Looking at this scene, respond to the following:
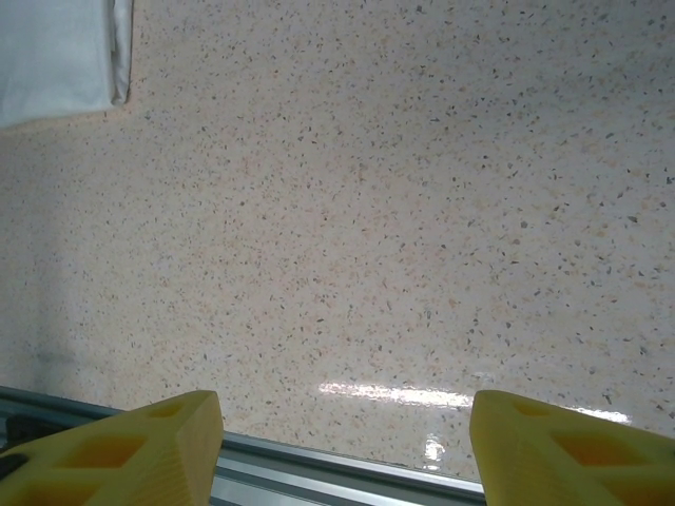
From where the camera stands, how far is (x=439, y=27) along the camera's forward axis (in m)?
0.24

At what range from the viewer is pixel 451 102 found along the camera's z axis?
9.51 inches

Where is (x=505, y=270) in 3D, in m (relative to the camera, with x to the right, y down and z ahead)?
(0.095, 0.007, 0.234)

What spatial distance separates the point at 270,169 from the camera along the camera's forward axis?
1.010 feet

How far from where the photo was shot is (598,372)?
0.705ft

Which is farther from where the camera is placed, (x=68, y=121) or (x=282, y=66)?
(x=68, y=121)

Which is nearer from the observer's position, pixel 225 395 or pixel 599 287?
pixel 599 287

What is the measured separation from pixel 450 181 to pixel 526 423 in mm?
191

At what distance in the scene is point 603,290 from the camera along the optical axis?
0.693ft

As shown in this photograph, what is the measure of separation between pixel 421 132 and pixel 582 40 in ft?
0.30

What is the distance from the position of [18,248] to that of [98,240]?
168 millimetres

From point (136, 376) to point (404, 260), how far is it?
30.2cm

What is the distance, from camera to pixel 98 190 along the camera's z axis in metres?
0.41

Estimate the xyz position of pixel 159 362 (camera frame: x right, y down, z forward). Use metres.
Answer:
(-0.168, 0.098, 0.385)

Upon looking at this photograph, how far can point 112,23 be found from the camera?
0.39 metres

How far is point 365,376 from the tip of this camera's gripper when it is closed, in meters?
0.20

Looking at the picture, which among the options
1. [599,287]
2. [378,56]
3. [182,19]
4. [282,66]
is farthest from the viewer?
[182,19]

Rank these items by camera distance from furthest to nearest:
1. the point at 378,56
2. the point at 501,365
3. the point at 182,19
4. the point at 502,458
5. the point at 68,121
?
the point at 68,121 > the point at 182,19 > the point at 378,56 > the point at 501,365 > the point at 502,458

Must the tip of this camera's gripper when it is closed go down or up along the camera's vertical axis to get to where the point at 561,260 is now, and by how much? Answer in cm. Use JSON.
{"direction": "up", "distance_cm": 3.3}

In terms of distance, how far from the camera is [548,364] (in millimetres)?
226

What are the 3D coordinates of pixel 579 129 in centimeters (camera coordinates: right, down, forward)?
(12.4, -6.6, 21.2)

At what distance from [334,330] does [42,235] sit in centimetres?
39.0

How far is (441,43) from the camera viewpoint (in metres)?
0.24

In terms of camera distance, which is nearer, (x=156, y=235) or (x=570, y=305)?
(x=570, y=305)

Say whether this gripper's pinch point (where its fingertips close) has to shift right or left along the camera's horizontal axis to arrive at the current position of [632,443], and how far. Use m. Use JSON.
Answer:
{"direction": "right", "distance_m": 0.045}

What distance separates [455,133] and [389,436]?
0.654 feet

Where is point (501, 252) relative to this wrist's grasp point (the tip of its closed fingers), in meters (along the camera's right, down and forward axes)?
(0.091, -0.037, 0.141)
